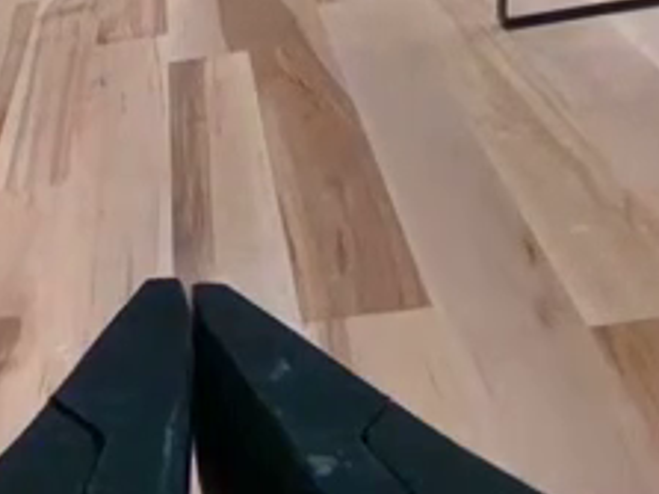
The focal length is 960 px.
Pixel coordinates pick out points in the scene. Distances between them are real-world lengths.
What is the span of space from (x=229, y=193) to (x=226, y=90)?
3.92 inches

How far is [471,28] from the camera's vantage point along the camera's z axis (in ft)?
1.707

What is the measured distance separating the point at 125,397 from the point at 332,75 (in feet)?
1.410

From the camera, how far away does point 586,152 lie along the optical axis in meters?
0.413

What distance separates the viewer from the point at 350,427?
74mm

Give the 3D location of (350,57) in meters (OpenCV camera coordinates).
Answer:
(0.009, -0.098, 0.508)

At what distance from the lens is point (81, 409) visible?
73 millimetres

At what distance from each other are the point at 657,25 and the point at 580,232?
18.2cm

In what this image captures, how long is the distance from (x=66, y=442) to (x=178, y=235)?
0.322 metres

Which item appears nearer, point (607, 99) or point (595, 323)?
point (595, 323)

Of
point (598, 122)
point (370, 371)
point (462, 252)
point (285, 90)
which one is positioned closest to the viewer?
point (370, 371)

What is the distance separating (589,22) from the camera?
0.513 meters

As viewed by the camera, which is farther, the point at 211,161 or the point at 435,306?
the point at 211,161

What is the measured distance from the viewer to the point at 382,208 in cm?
39.1

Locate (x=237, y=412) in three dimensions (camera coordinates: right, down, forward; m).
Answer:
(-0.008, 0.014, 0.082)

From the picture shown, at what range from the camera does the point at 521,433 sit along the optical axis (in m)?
0.293

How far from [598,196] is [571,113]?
0.066 m

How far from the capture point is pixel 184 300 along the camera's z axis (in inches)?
3.92

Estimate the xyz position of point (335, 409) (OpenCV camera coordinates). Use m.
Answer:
(0.000, 0.012, 0.077)

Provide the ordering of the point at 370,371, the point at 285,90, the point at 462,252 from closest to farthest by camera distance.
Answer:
the point at 370,371, the point at 462,252, the point at 285,90

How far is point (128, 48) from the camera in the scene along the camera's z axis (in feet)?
1.788

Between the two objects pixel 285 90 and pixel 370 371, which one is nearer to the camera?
pixel 370 371

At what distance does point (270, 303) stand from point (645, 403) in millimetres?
119
